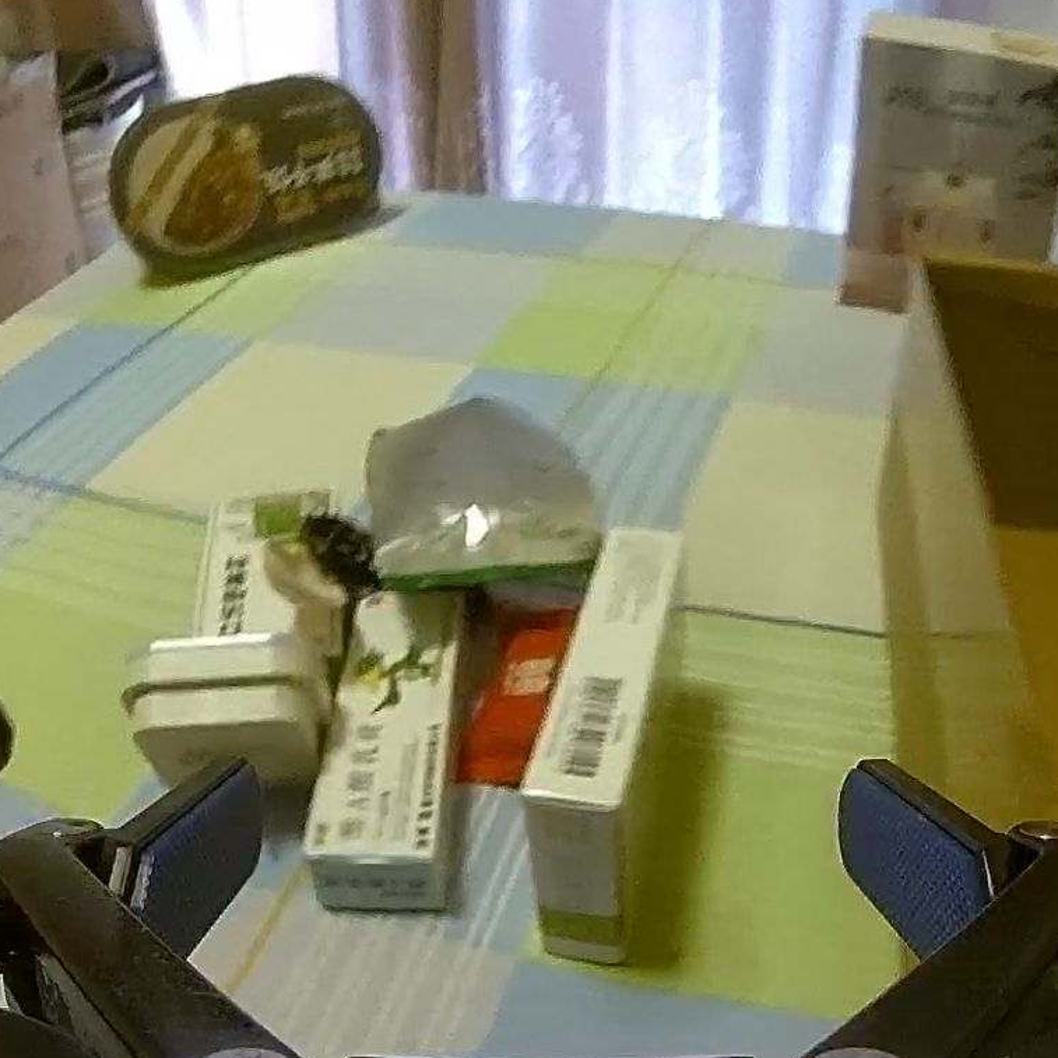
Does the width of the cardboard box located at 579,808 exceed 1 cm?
yep
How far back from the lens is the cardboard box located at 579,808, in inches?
That's 9.8 in.
